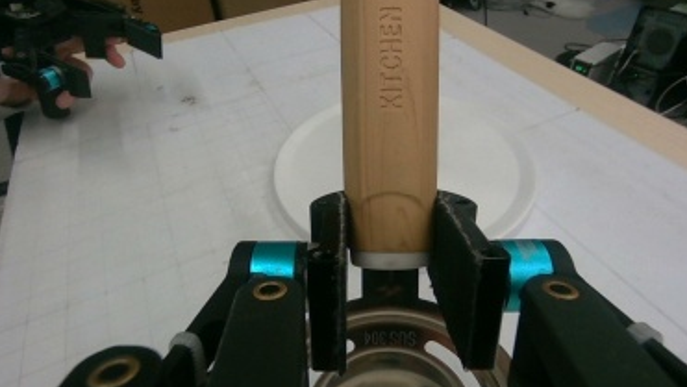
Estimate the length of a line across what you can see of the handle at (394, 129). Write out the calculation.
Physical size ≈ 2.3 cm
Edge pixels: (343, 129), (436, 129)
Apparent size = 436 - 343 = 93 px
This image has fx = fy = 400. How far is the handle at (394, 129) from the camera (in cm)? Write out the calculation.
Distance from the camera = focal length × physical size / apparent size = 400 × 2.3 / 93 = 9.9 cm
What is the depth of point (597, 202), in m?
0.296
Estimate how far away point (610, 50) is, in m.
1.498
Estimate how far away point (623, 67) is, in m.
1.409
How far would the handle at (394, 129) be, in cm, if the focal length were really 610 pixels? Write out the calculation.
Distance from the camera = focal length × physical size / apparent size = 610 × 2.3 / 93 = 15.1 cm
